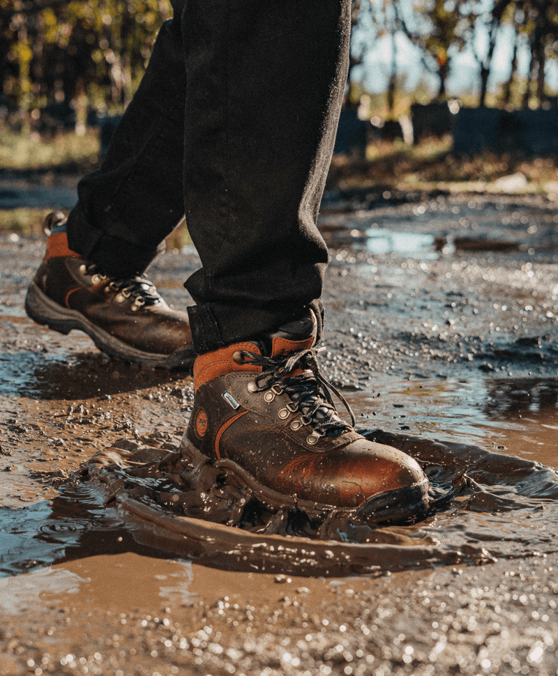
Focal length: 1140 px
Q1. From this vantage point, how far off is the rubber outsole at (x=367, y=510)? I need it in meters. Digits only.
A1. 1.15

Q2. how long the hiking boot at (x=294, y=433) is? I need it in meters. Digits only.
A2. 0.29

Q3. what is distance between the trouser cuff at (x=240, y=323) and the hiking boot at (x=294, y=433)
I need it in meters. Digits only.
A3. 0.14

